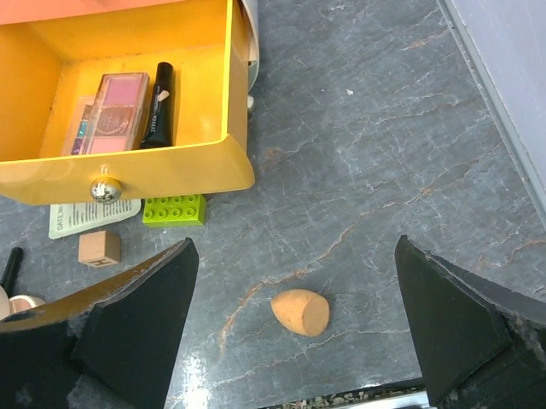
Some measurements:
Input: how much further forward from fingertips to the yellow drawer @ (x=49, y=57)
Use cm.
Output: 26.6 cm
Input: Does reaching the yellow drawer mean moving the hand left or right?
Output: left
